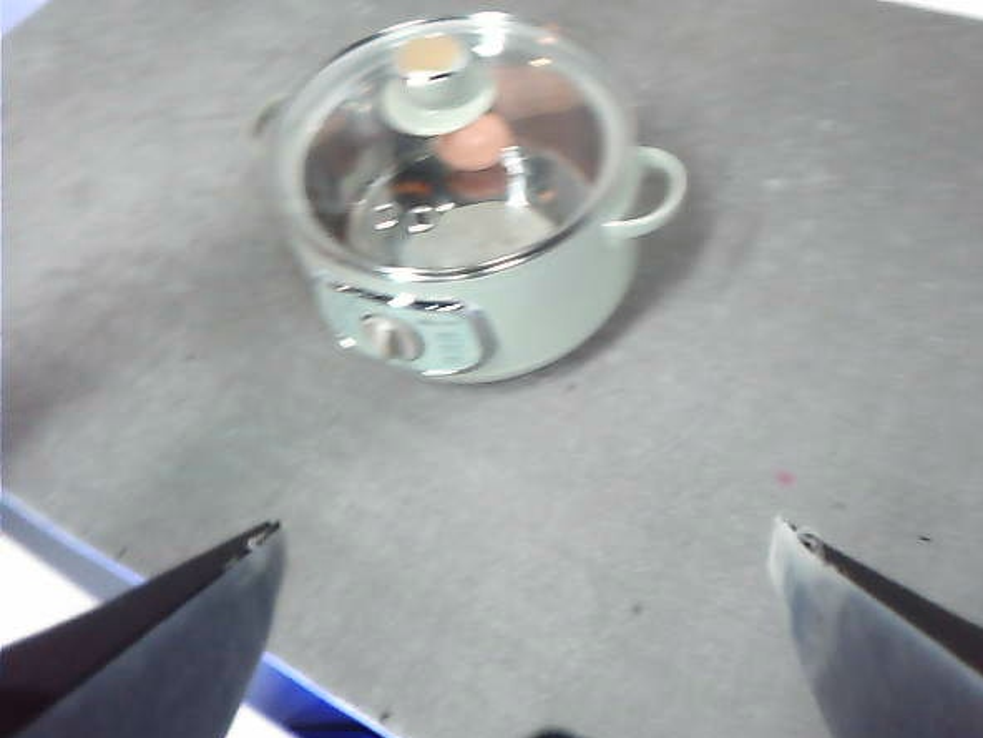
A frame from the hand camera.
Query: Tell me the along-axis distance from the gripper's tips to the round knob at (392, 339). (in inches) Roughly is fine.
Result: 13in
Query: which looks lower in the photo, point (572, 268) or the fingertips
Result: the fingertips
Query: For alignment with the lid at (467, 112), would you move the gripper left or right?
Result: left
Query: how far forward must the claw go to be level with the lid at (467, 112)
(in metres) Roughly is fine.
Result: 0.37m
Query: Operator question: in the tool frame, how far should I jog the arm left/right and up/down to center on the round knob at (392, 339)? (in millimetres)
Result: 94mm left and 63mm down
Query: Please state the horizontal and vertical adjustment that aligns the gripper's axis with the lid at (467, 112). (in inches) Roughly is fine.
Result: 2in left and 3in up
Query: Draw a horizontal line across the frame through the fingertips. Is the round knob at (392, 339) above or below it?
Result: above
